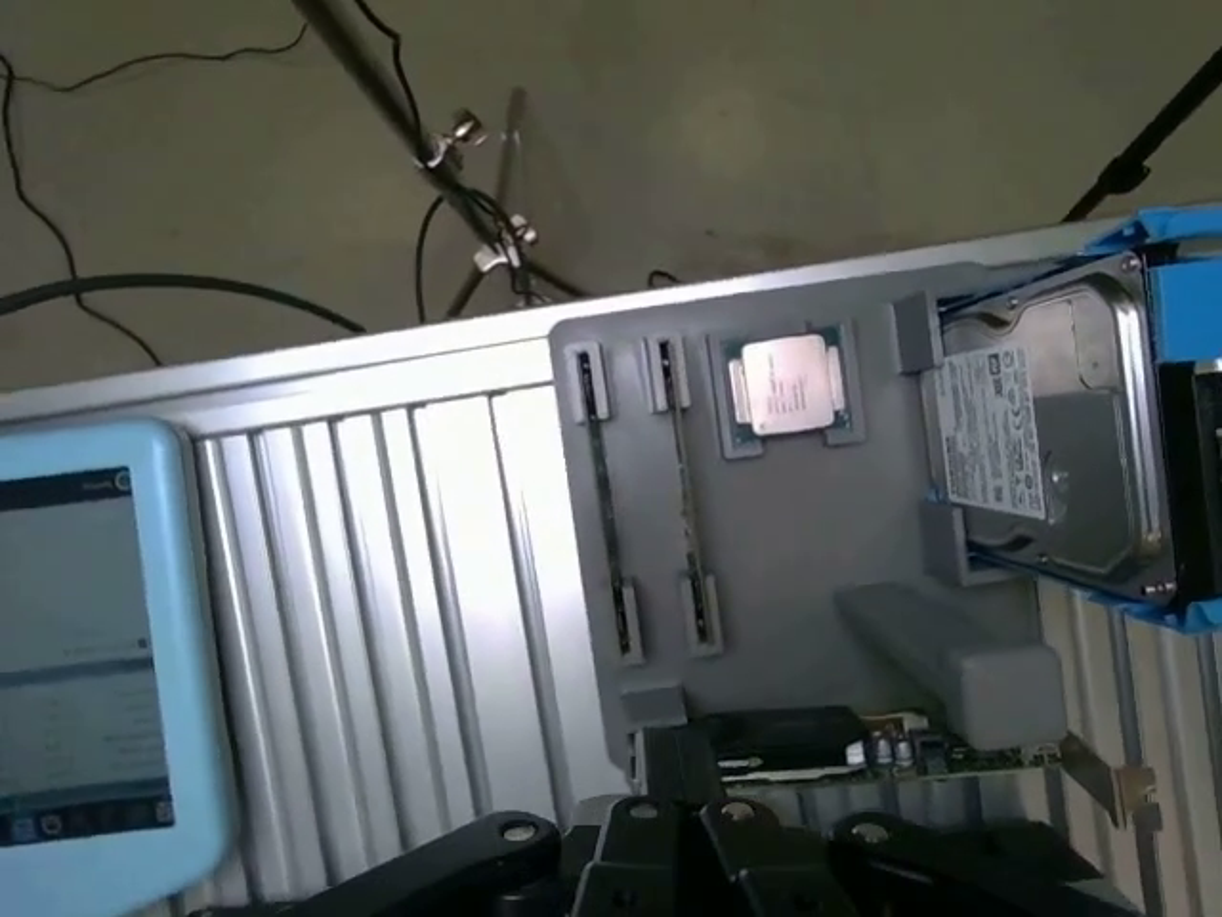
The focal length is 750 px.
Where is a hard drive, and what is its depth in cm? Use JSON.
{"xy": [1041, 400], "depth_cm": 24.8}
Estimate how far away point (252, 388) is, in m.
0.364
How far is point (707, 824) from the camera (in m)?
0.106
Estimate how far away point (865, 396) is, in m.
0.350
